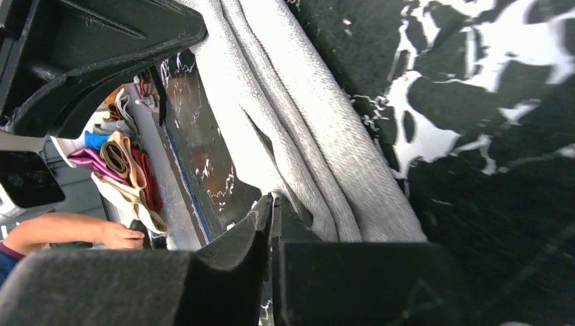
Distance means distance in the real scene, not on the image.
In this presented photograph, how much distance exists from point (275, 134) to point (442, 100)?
0.069 m

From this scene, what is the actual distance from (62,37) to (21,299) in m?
0.186

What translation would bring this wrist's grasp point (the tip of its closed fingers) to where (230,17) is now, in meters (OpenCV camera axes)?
(-0.022, -0.094, 0.001)

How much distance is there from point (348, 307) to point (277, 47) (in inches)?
4.74

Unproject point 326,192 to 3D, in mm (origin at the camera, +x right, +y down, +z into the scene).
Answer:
(16, 11, 122)

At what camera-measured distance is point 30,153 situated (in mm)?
201

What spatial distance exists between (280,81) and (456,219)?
0.090 m

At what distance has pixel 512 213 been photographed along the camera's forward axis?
74 millimetres

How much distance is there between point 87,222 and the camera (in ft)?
2.444

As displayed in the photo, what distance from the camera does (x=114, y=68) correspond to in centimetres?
17.0

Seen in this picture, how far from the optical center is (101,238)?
72.1 cm

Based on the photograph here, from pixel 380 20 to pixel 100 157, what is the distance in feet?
2.545

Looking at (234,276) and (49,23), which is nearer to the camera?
(234,276)

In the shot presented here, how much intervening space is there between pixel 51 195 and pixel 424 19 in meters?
0.237

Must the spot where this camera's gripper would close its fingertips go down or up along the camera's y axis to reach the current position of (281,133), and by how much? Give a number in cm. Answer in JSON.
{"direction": "up", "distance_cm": 3.2}

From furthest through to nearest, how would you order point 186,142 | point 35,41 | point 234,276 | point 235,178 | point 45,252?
1. point 186,142
2. point 235,178
3. point 35,41
4. point 234,276
5. point 45,252

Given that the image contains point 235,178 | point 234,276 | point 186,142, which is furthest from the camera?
point 186,142

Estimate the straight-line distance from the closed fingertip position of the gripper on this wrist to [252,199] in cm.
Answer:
6.8

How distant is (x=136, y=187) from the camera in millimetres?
644

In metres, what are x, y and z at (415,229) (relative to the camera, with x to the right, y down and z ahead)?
(0.042, 0.021, 0.097)

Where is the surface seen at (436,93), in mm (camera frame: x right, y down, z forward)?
(42, -21, 83)

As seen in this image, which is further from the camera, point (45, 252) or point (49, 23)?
point (49, 23)

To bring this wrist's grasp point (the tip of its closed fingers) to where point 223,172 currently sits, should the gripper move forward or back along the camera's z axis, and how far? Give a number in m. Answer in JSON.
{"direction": "forward", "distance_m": 0.104}

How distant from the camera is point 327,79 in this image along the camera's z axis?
0.367ft

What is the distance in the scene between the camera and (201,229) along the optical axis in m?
0.369

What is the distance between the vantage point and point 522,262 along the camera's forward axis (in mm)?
75

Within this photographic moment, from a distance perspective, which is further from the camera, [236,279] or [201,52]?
[201,52]
